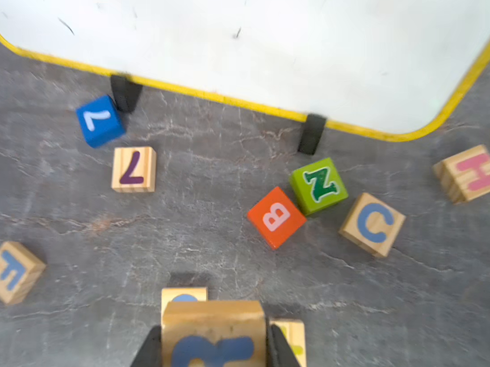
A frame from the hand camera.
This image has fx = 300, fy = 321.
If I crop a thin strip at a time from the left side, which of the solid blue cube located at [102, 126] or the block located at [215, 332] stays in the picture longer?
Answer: the block
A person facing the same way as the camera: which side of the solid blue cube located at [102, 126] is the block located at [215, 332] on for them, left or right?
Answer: right
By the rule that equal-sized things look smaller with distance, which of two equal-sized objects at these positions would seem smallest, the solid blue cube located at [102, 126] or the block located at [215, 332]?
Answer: the solid blue cube
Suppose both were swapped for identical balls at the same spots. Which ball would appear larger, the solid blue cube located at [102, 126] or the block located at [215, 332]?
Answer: the block
